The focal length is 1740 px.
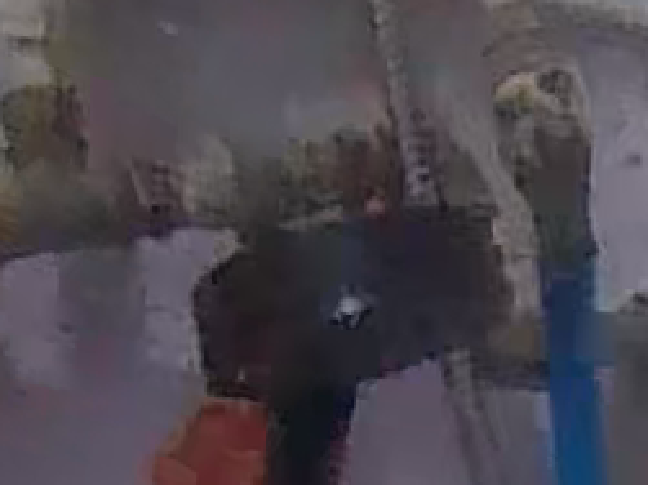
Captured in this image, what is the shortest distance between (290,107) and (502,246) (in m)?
0.093

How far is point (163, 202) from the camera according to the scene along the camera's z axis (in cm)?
63.5

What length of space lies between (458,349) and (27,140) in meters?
0.171

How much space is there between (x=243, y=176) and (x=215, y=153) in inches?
0.52

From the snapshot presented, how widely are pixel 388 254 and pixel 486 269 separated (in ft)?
0.121

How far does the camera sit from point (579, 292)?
59.7 cm

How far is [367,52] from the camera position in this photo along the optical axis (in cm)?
62.6

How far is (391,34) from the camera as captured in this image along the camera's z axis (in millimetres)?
624

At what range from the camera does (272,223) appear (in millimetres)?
639

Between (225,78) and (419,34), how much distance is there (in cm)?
7.1

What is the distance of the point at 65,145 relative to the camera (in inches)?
24.53

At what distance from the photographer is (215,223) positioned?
63.8 centimetres

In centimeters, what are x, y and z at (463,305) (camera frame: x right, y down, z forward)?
(5.2, 2.3, 64.4)

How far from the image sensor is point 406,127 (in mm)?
632

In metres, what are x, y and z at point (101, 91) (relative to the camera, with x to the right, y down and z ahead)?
(-0.078, -0.053, 0.621)

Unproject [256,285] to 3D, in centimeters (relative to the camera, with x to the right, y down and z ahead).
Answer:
(-2.5, 1.6, 64.6)

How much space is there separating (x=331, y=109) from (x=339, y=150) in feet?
0.050

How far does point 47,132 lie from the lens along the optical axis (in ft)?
2.036
